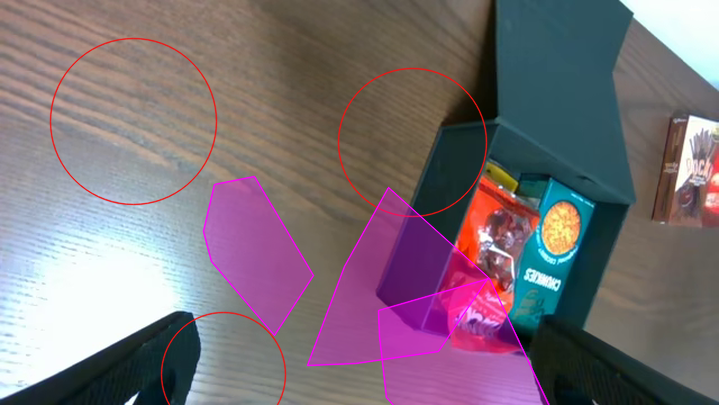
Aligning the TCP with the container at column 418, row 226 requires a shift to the right.
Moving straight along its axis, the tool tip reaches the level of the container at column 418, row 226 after 9 inches.
